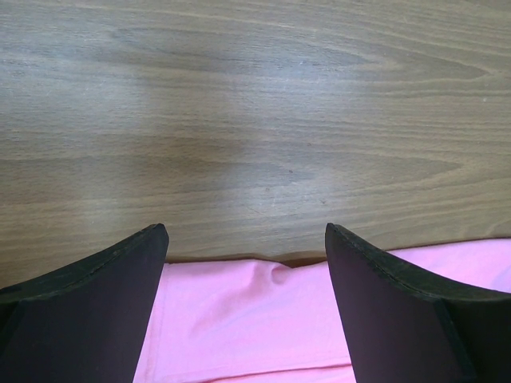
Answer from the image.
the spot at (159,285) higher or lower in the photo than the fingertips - Lower.
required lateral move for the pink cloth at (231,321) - Left.
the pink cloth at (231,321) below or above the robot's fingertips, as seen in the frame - Below.
